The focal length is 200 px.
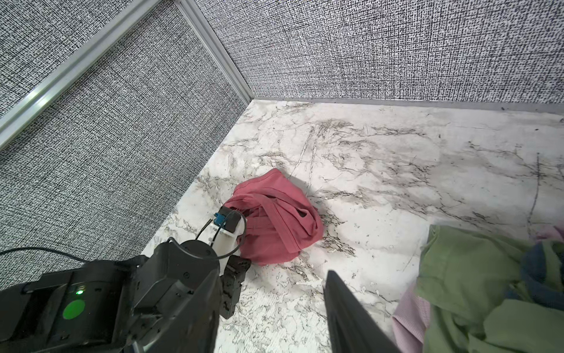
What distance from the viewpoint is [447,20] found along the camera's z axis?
0.304 meters

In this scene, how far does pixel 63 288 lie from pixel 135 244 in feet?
1.749

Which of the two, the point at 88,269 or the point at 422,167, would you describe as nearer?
the point at 88,269

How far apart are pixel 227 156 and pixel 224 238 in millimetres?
385

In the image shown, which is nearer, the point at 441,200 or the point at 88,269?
the point at 88,269

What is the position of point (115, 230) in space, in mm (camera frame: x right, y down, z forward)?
(-485, 174, 602)

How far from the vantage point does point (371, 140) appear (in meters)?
0.424

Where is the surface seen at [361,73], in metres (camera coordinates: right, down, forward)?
(0.201, -0.208, 0.454)

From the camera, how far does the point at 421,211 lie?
0.314 meters

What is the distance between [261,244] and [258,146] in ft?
0.995

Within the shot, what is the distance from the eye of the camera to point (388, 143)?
15.78 inches

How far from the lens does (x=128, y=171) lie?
595mm

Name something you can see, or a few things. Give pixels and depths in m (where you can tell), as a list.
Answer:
- grey-blue cloth [537, 268]
- pink cloth [412, 315]: 0.229 m

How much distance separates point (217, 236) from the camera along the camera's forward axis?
0.303 metres

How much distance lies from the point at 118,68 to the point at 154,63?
0.091 meters

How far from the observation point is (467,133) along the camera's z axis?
340 mm

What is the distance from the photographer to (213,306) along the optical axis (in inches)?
3.21

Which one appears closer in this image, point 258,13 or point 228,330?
point 228,330
